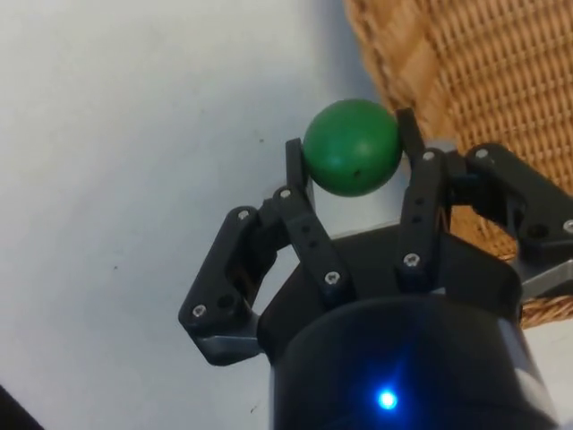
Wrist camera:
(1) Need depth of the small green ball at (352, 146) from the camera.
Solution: The small green ball at (352, 146) sits about 0.200 metres away.
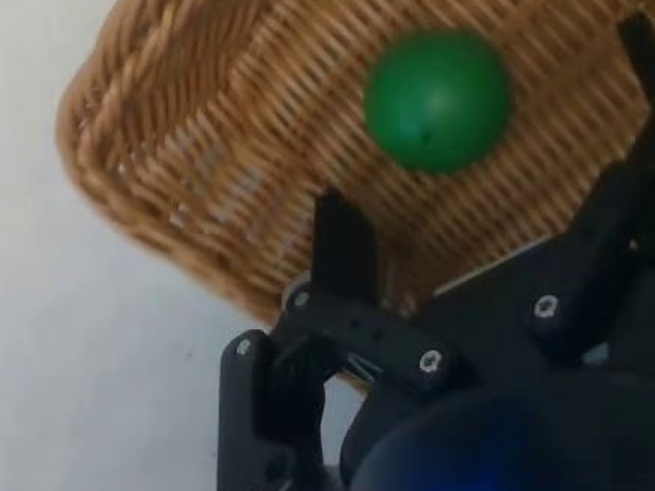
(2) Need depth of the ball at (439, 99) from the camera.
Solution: The ball at (439, 99) sits about 0.259 metres away.
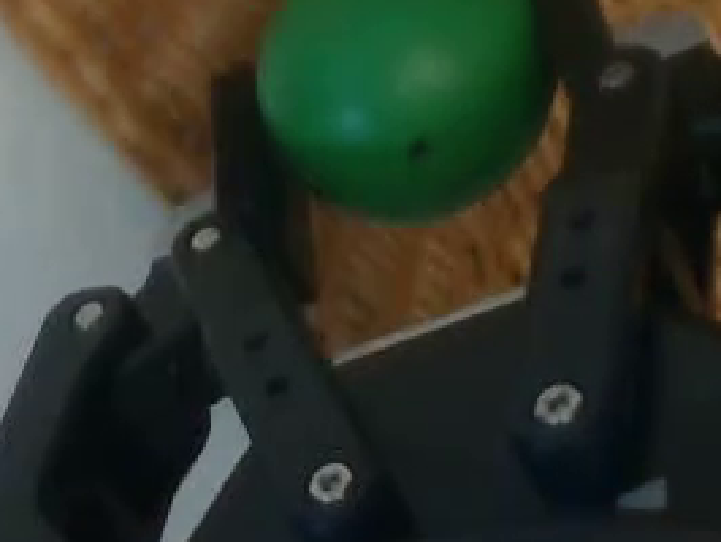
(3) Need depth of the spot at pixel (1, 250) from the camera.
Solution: The spot at pixel (1, 250) sits about 0.378 metres away.
